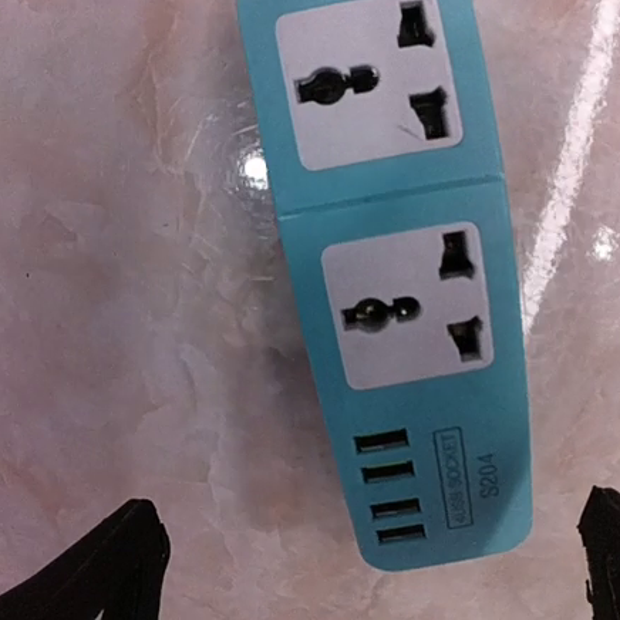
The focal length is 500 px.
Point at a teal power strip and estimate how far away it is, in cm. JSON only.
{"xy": [360, 36], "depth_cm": 9.3}
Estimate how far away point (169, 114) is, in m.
0.127
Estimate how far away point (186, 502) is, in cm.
15.8
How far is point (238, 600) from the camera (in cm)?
17.1
